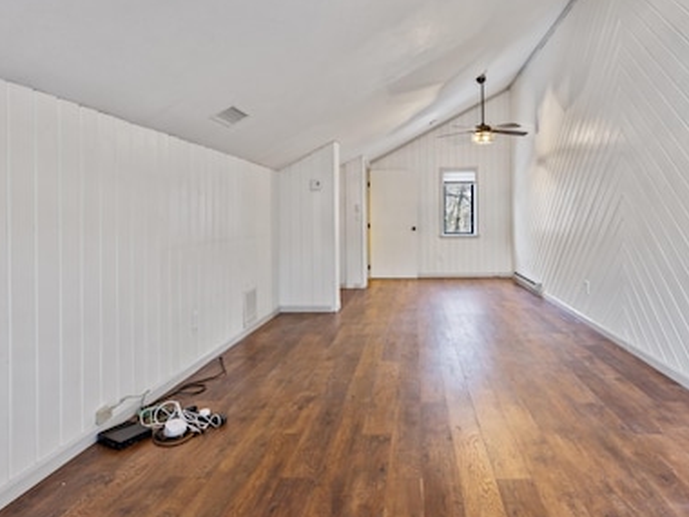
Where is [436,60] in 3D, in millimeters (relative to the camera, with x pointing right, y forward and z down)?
(807, 3830, -1720)

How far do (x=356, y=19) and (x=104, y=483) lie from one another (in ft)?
8.41

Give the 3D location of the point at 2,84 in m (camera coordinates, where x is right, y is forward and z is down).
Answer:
(-1.33, 1.97, -0.70)

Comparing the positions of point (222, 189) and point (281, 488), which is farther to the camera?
point (222, 189)

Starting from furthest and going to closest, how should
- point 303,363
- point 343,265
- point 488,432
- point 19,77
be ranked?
point 343,265, point 303,363, point 488,432, point 19,77

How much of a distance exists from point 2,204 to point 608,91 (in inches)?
167

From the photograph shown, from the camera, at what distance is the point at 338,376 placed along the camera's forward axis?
354 cm

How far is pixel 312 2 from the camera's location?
7.10 feet

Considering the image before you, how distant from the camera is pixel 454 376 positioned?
11.2 feet

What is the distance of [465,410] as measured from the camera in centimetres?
281

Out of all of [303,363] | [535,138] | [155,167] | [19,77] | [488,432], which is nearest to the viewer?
[19,77]

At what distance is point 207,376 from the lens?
368 cm

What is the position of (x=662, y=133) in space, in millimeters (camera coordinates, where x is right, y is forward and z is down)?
(2196, 2890, -858)

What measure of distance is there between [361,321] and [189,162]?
2603 mm

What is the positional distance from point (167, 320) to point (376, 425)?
61.5 inches

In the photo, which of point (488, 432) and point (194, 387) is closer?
point (488, 432)

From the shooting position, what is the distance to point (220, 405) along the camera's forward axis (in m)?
3.13

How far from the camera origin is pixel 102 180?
2.58 metres

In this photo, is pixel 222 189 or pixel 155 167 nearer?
pixel 155 167

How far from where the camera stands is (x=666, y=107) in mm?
2829

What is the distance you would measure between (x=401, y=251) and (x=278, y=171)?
3425 millimetres

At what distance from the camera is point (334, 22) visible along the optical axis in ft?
8.00

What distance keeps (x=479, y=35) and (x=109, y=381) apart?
3651 mm
